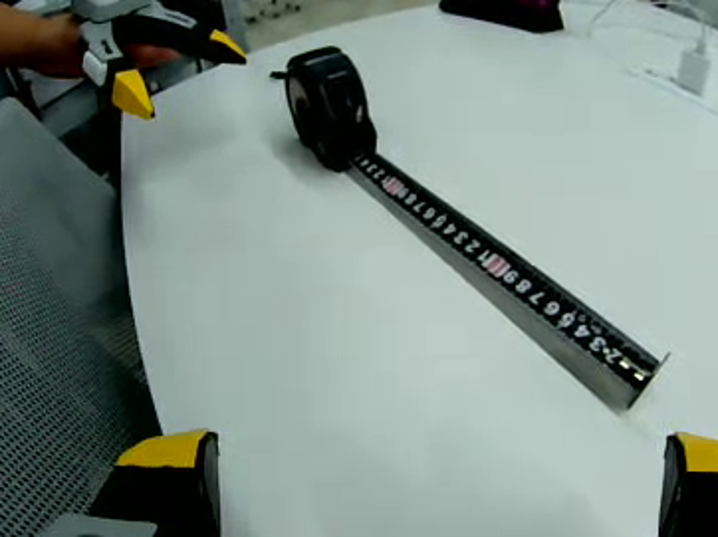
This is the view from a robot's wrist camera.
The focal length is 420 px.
How far is point (258, 381) from where the picture was taken in inches? Number only. 8.0
For this image, determine the depth of point (544, 133). (Unit: inches) Number only. 11.9
Looking at this photo, what's the depth of point (504, 462) in inches? Number only. 6.1
Estimate depth: point (108, 84). (Unit: inches) Number only. 10.4
What is the distance between the camera and point (500, 211) in inches? Number only. 9.9
ok so point (373, 393) and point (441, 135), which one is further away from the camera in this shot point (441, 135)
Determine the distance from point (258, 381) to point (500, 211). (Unit: inches) Number only. 6.9
